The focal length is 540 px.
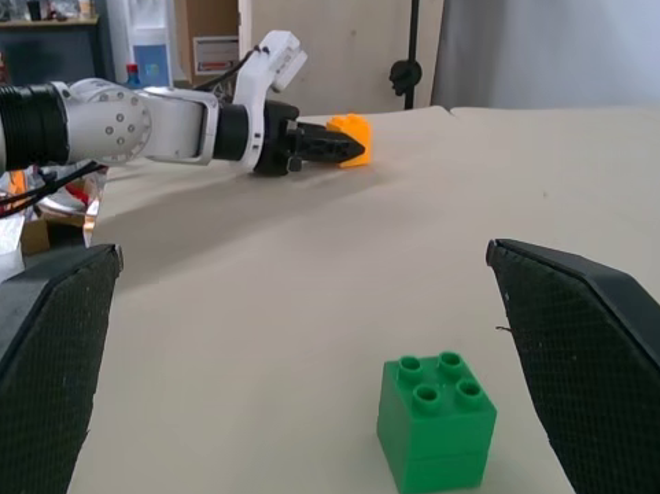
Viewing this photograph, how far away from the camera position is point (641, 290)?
76 millimetres

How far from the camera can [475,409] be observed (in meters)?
0.192

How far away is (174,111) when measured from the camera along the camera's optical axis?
1.311 feet

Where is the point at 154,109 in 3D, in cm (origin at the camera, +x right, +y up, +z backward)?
(-13.1, 10.3, -38.9)

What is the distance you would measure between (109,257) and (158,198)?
379mm

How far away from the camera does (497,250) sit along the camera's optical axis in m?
0.107

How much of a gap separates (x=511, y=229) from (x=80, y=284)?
14.88 inches

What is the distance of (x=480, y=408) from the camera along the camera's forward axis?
0.193m

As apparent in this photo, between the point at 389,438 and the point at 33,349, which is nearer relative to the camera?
the point at 33,349

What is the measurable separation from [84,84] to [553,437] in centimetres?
37.0

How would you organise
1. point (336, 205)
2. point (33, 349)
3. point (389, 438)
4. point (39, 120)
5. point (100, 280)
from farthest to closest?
point (336, 205), point (39, 120), point (389, 438), point (100, 280), point (33, 349)

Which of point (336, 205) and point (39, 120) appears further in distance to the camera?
point (336, 205)

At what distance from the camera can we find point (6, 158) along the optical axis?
0.331m

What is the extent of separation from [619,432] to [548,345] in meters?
0.018

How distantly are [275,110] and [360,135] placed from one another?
95 mm

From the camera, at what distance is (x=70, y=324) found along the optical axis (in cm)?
7.5

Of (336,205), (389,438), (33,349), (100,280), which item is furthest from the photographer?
(336,205)

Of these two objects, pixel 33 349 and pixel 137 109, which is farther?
pixel 137 109

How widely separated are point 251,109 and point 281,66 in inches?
1.75

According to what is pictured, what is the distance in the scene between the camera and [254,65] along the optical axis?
437 millimetres

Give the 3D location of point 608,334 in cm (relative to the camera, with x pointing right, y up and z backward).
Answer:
(3.5, -1.1, -7.3)

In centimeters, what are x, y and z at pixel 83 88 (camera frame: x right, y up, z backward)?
(-17.1, 11.0, -35.7)

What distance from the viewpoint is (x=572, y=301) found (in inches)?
3.17
